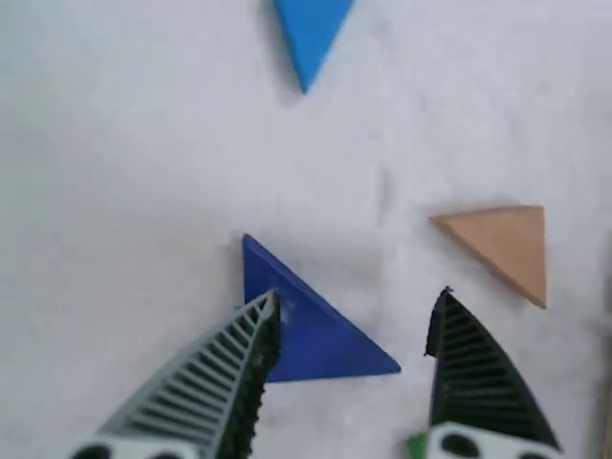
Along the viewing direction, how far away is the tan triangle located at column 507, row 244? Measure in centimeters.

13.2 centimeters.

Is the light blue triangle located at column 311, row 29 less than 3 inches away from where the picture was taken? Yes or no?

No.

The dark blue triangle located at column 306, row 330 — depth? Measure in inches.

5.2 inches.

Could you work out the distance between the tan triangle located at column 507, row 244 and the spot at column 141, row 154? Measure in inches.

4.5 inches.

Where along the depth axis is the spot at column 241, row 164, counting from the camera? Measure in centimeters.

13.2 centimeters.

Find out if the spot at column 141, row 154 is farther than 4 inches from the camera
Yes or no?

Yes.

